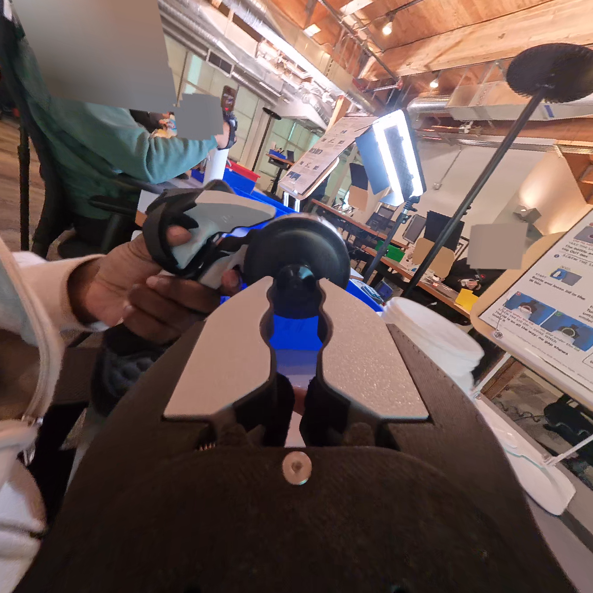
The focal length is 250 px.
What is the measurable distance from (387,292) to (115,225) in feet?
2.816

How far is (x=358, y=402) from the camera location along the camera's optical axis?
2.63 inches

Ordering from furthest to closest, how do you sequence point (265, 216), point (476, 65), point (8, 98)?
point (476, 65) → point (8, 98) → point (265, 216)

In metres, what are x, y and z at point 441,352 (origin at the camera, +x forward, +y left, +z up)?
(0.135, -0.078, -0.031)

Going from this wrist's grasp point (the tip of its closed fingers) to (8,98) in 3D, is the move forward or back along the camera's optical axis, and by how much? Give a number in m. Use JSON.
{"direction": "forward", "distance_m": 2.811}

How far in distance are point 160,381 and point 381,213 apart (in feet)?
13.585

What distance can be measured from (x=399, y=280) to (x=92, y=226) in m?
2.054

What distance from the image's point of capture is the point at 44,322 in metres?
0.127

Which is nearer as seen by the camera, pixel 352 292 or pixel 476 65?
pixel 352 292

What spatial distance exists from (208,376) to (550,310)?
57.9cm

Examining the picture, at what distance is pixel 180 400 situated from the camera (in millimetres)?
67

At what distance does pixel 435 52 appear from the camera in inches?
132.72

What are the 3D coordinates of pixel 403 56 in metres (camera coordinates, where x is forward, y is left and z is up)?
(3.823, -1.645, 3.690)

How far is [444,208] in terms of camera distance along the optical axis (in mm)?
4882

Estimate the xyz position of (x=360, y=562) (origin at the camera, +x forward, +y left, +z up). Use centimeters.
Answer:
(3.9, -1.0, -4.2)

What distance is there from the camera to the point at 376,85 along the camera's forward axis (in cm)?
456.9

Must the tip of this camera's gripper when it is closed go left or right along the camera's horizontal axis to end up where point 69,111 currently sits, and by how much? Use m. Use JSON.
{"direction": "left", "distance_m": 0.560}

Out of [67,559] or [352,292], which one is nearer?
[67,559]

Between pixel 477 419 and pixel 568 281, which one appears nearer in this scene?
pixel 477 419

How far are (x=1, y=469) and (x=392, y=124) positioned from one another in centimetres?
99.5

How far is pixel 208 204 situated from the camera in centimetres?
15.3

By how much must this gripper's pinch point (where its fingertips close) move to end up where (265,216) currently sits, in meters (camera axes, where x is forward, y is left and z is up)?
(0.000, 0.017, 0.038)

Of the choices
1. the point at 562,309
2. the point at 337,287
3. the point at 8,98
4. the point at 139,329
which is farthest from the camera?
the point at 8,98

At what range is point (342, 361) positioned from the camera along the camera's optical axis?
7.9 cm

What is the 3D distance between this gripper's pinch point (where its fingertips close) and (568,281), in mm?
539

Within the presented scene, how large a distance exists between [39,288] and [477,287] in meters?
2.841

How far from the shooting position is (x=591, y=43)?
2.207 meters
